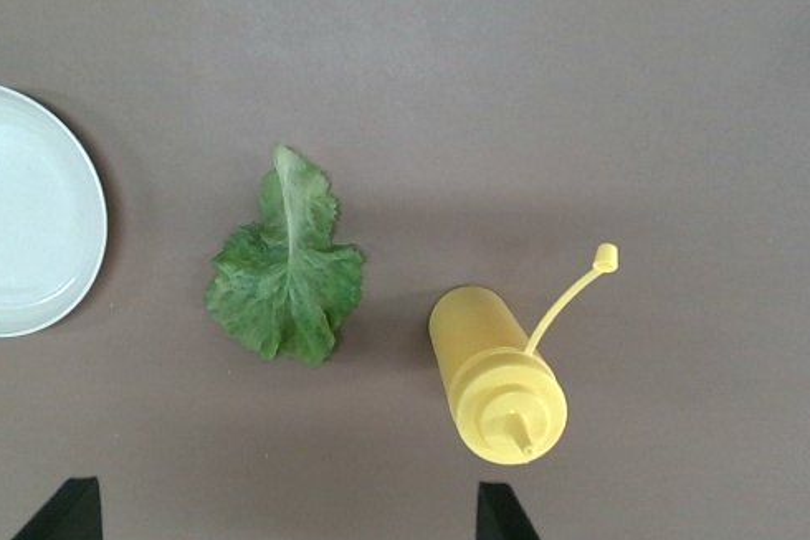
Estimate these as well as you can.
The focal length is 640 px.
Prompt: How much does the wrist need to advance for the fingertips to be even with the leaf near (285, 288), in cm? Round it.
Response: 34

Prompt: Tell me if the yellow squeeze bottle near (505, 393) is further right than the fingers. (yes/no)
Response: Yes.

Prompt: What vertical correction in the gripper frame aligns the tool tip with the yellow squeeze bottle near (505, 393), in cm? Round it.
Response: down 3

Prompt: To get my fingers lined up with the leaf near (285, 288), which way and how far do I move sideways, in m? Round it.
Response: left 0.03

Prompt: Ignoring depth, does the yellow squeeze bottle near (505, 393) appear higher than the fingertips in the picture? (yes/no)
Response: Yes.

